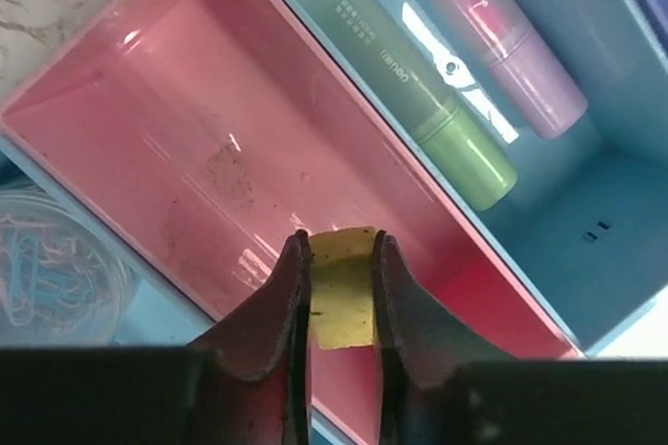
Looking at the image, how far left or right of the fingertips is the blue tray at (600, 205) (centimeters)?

10.0 centimeters to the right

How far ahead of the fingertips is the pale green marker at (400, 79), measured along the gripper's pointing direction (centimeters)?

7.5 centimeters

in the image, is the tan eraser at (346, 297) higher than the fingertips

No

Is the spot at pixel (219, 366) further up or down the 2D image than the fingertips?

Down

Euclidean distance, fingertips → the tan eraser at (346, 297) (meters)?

0.013 meters

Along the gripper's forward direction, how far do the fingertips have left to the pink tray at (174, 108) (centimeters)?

7.1 centimeters

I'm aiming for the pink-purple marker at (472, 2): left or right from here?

Right

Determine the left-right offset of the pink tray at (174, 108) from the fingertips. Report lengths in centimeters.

6.5 centimeters to the left

